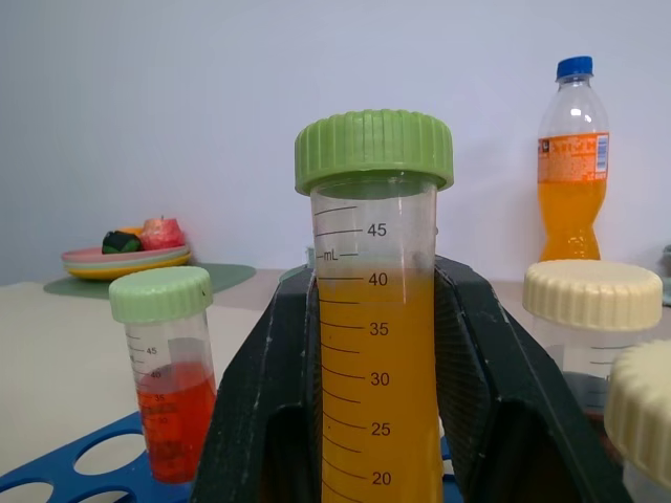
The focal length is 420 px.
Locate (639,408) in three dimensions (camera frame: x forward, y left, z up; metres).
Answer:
(0.075, -0.057, -0.029)

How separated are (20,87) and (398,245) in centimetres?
110.6

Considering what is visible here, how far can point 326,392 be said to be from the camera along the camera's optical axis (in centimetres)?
8.6

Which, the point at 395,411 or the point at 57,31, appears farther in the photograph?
the point at 57,31

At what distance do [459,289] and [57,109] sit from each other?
101.0 centimetres

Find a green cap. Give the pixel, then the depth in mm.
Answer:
[374,150], 75 mm

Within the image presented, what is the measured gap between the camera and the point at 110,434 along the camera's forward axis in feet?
0.61

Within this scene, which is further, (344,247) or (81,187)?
(81,187)

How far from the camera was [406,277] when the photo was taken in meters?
0.08

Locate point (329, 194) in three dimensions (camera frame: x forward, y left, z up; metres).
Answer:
(0.082, 0.000, 0.011)

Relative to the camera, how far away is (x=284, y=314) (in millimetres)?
75

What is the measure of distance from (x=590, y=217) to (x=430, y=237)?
0.40 meters

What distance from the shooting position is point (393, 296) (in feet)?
0.26

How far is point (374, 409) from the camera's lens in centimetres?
8.2

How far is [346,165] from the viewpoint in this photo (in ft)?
0.25

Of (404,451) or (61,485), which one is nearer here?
(404,451)

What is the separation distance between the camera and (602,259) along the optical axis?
1.570 feet

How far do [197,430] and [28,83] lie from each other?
101.3cm
